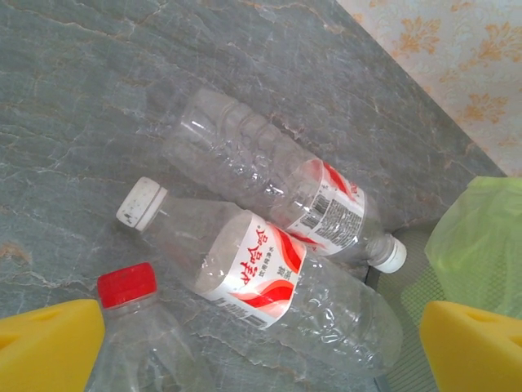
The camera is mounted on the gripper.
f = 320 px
Q: Pushing the white cap at (x=140, y=206) away from the barcoded bottle at (x=231, y=256): right or left, camera view?
A: left
Q: If this photo were mirrored by mistake, on which side of the white cap at (x=140, y=206) would the barcoded bottle at (x=231, y=256) appear, right or left?
A: left
